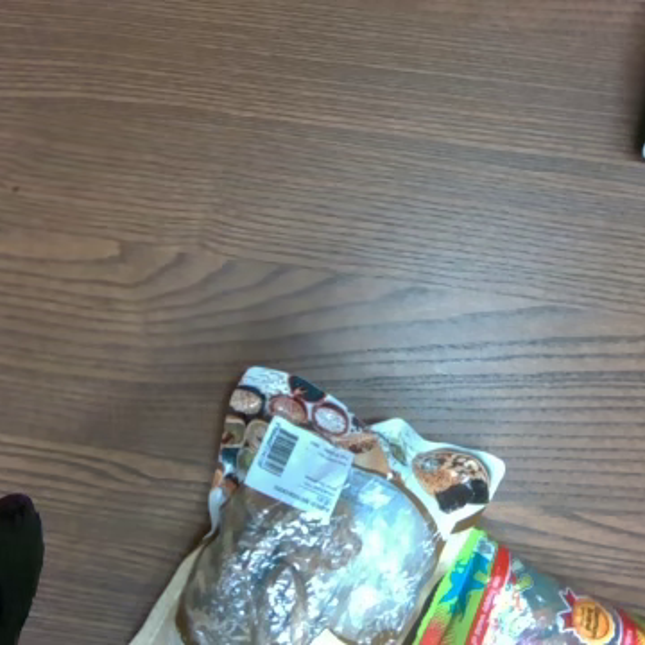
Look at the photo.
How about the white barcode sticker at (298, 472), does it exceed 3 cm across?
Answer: Yes
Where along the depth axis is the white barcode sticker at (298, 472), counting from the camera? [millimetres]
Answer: About 305 mm
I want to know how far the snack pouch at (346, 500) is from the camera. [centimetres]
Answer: About 30.3 cm
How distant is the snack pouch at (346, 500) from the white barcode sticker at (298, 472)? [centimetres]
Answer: About 2.9 cm
